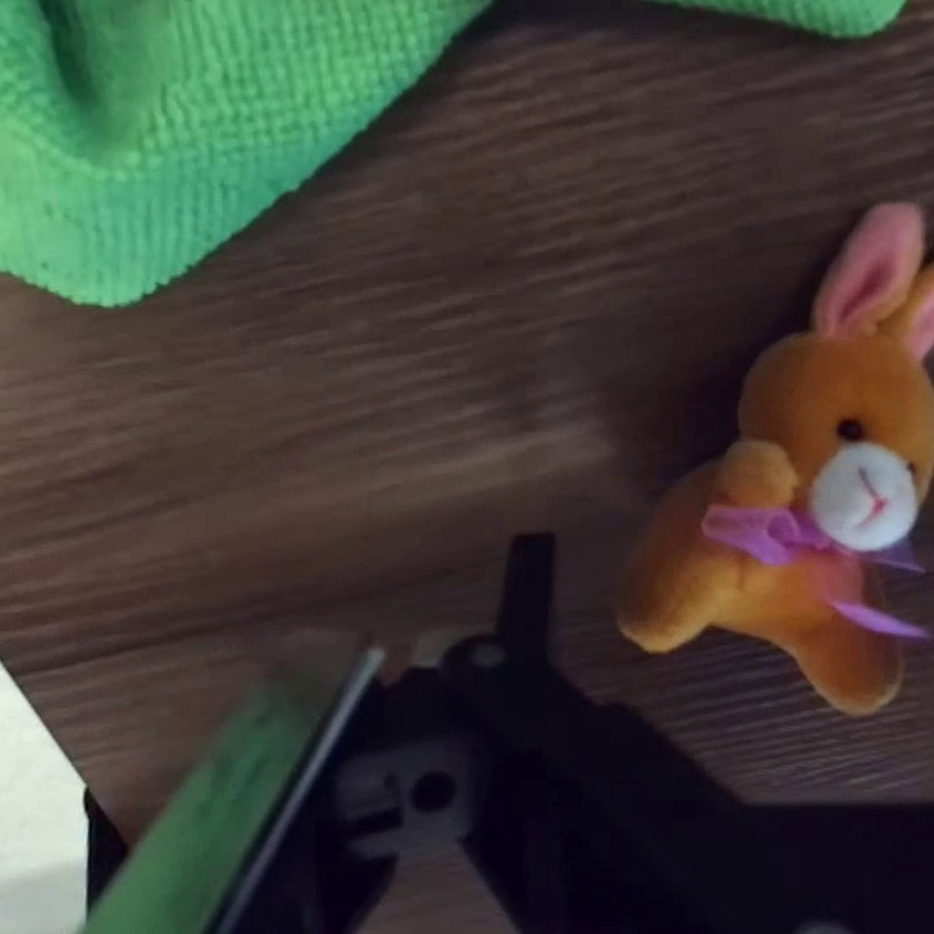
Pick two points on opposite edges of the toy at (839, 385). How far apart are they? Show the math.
Real span ≈ 7.9 cm
Endpoints: (760, 639), (896, 204)
Apparent span = √((896 - 760)² + (639 - 204)²) = 456 px
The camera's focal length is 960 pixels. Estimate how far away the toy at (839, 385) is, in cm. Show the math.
Depth = focal length × real span / apparent span = 960 × 7.9 / 456 = 16.6 cm
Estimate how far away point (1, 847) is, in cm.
120.1
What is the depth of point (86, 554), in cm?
19.7
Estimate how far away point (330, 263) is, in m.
0.171
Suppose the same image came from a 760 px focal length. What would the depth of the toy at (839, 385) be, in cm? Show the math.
Depth = focal length × real span / apparent span = 760 × 7.9 / 456 = 13.2 cm
